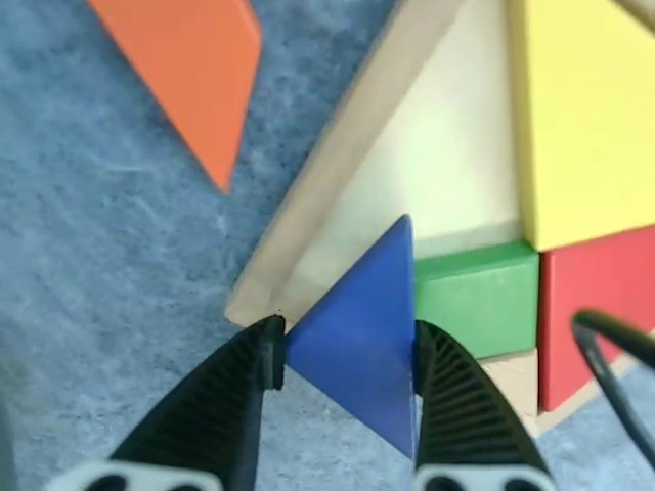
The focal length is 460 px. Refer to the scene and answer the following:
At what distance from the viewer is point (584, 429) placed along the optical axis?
0.568 ft

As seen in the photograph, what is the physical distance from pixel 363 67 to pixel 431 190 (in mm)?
35

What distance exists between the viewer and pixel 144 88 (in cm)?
10.0

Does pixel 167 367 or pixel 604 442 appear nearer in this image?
pixel 167 367

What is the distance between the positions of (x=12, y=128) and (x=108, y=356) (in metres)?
0.072

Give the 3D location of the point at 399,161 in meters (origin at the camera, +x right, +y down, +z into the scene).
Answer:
(0.014, -0.020, 0.107)

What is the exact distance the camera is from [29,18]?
91 millimetres

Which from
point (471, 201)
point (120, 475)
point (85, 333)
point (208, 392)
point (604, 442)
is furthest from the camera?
point (604, 442)

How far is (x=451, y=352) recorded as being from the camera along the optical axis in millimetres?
106

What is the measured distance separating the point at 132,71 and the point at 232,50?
0.085ft

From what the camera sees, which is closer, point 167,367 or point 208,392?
point 208,392

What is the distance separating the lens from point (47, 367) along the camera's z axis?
145mm

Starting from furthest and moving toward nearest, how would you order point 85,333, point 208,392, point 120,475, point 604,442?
point 604,442 → point 85,333 → point 208,392 → point 120,475

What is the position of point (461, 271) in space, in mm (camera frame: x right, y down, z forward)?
(31, 7, 117)

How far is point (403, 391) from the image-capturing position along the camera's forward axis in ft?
0.389

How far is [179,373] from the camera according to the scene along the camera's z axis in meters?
0.148

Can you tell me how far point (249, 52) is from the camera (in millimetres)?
87

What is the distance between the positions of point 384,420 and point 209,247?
66 mm

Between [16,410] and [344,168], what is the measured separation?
0.466ft

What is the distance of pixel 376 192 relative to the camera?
4.39 inches

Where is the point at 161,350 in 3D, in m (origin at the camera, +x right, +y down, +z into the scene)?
(-0.055, 0.032, 0.142)

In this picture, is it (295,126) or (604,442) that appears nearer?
(295,126)

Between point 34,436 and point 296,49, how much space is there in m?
0.161
